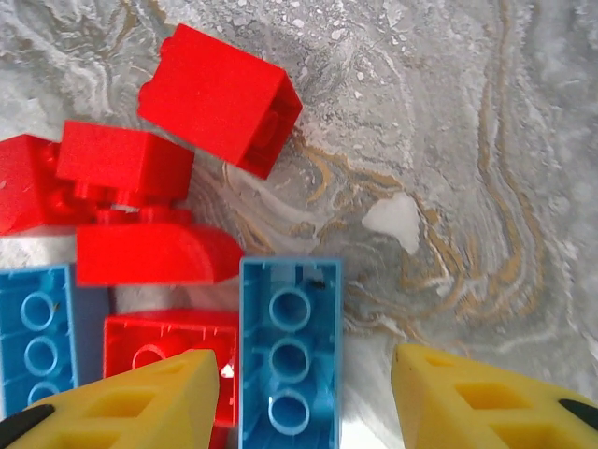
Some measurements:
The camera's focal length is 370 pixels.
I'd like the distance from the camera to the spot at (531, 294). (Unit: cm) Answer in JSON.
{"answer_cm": 12.2}
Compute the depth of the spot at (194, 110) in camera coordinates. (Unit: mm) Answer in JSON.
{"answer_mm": 109}
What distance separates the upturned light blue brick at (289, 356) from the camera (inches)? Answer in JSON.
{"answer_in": 4.6}
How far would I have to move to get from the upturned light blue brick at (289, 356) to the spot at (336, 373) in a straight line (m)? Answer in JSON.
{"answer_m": 0.017}
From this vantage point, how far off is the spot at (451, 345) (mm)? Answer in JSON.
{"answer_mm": 126}
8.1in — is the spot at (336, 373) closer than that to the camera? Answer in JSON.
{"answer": true}
